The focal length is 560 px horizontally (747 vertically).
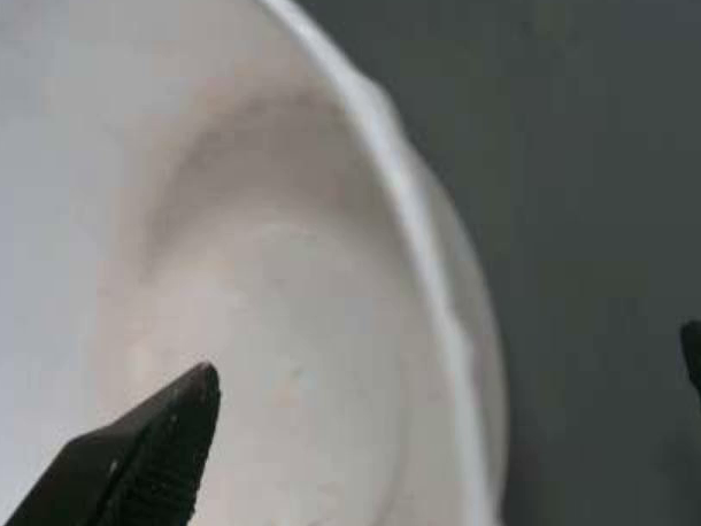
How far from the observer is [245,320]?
0.283 metres

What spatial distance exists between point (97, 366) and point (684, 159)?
0.268 m

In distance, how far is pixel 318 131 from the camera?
252 millimetres

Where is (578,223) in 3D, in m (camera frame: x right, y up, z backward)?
(0.088, 0.011, -0.210)

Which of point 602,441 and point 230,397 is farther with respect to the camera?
point 230,397

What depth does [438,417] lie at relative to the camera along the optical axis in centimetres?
24.7

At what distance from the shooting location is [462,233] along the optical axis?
236 millimetres

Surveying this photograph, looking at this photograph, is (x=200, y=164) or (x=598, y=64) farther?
(x=200, y=164)

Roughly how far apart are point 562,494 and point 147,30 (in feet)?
0.725

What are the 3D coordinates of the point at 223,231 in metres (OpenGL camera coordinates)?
(-0.061, 0.011, -0.281)

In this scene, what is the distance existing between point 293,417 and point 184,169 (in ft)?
0.338

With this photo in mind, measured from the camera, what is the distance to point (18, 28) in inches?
8.88

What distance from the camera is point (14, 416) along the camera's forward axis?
26.5 centimetres

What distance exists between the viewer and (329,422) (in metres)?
0.272

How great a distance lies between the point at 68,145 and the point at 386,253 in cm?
14.2

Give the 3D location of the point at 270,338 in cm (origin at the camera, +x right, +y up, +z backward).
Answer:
(-3.8, -2.8, -28.0)

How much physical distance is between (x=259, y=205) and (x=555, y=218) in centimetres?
13.6

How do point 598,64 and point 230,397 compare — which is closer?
point 598,64

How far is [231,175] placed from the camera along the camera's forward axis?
27.3 cm

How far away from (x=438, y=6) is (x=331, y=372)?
0.133 meters

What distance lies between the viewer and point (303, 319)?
0.902 feet
